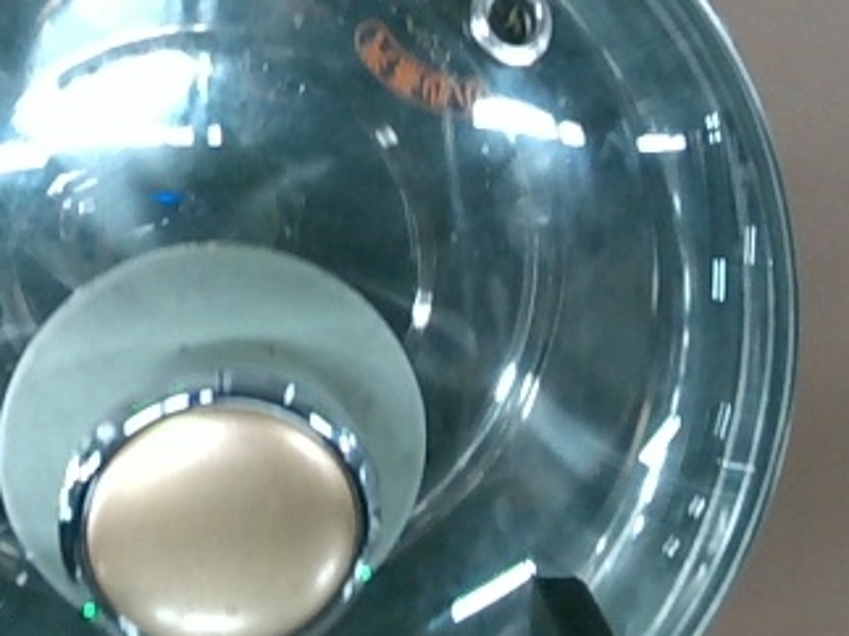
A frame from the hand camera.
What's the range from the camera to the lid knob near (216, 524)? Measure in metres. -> about 0.148 m
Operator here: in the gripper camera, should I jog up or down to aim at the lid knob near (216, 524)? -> up
